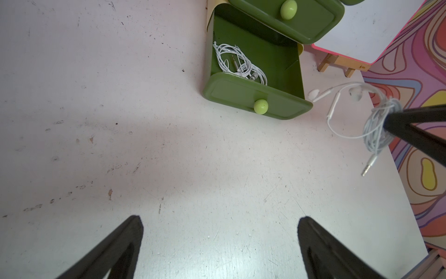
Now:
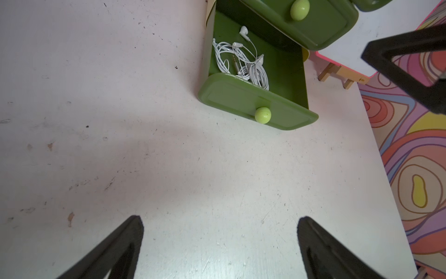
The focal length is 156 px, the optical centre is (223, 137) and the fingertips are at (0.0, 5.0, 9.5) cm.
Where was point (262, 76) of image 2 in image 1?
[260, 71]
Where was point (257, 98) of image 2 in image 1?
[254, 92]
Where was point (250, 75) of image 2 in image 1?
[249, 72]
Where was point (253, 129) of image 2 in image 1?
[254, 120]
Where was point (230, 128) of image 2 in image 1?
[233, 120]
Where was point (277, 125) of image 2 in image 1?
[275, 115]
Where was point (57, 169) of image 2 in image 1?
[98, 157]
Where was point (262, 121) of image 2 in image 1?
[260, 112]
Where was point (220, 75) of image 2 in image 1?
[220, 74]
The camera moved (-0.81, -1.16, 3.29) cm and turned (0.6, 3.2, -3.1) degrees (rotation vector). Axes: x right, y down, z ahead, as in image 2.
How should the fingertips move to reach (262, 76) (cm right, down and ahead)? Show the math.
In image 1: (260, 71)
Lens distortion: small
Corrected for the turn = (260, 71) rotated by (-0.6, -3.2, 3.1) degrees = (254, 76)
Shift in x = 254 − 262 = -8 px, too small to triangulate
Depth by eye ≈ 29.0 cm
Right of the camera ≈ 7.1 cm
Down from the camera ≈ -10.6 cm
Offset = (right, down, depth) − fingertips = (7.1, -10.6, 29.0) − (0.0, 5.0, 9.5) = (7.1, -15.6, 19.5) cm
Would closing now pinch that exact spot? no
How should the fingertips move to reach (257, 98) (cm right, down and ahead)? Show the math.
In image 1: (254, 92)
Lens distortion: small, but non-square pixels can throw off triangulation
Depth by eye ≈ 20.6 cm
Right of the camera ≈ 4.4 cm
Down from the camera ≈ -4.8 cm
Offset = (right, down, depth) − fingertips = (4.4, -4.8, 20.6) − (0.0, 5.0, 9.5) = (4.4, -9.8, 11.1) cm
Would closing now pinch that exact spot? no
